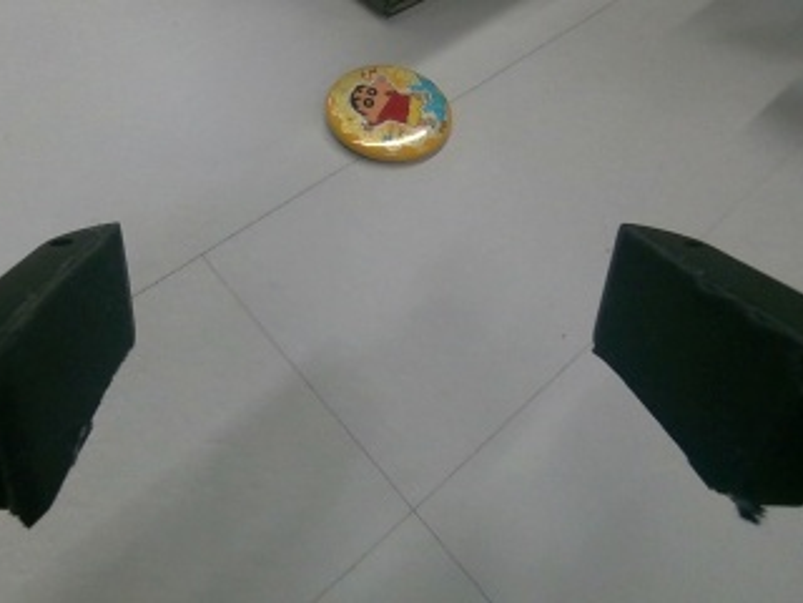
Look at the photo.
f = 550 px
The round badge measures 4.2 cm across.
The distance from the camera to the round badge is 18.5 cm.
